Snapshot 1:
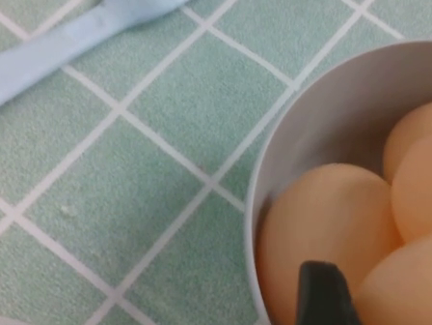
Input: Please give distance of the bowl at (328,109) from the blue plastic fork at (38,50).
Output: Somewhere around 10.0 cm.
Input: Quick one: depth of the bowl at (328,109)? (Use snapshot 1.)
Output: Maybe 18.0 cm.
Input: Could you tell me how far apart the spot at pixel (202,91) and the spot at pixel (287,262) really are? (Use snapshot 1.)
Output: That's roughly 8.3 cm.
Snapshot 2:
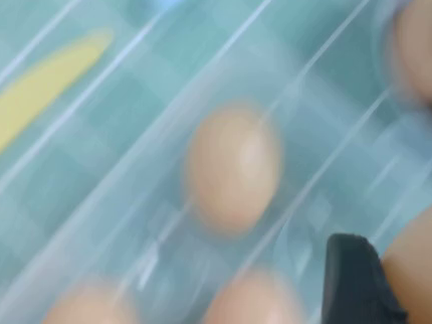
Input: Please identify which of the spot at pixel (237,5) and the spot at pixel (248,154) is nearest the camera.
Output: The spot at pixel (248,154) is closest.
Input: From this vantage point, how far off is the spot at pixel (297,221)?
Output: Roughly 29.3 cm from the viewpoint.
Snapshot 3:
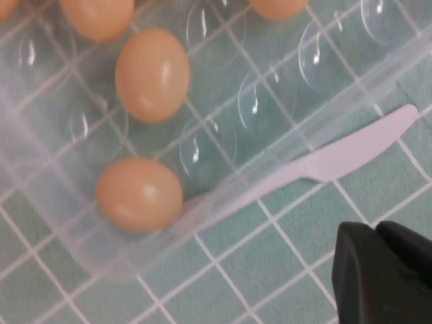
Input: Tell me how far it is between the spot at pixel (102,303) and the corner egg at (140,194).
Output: roughly 10.8 cm
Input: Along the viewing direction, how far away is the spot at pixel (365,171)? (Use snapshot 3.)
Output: Maybe 27.8 cm.
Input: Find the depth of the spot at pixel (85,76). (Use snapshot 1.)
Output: 21.0 cm or so.
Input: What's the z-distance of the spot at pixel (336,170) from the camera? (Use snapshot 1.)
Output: Close to 16.4 cm.
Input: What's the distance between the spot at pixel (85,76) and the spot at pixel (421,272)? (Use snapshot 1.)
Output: Best guess: 14.2 cm.
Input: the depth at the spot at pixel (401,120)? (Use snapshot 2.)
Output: 30.3 cm or so.
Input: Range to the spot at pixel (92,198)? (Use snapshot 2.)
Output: About 31.3 cm.
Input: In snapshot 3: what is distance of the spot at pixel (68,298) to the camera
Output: I'd say 30.0 cm.
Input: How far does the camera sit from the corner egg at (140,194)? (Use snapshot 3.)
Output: Around 23.9 cm.
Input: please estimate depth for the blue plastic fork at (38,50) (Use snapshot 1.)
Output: I'd say 20.5 cm.
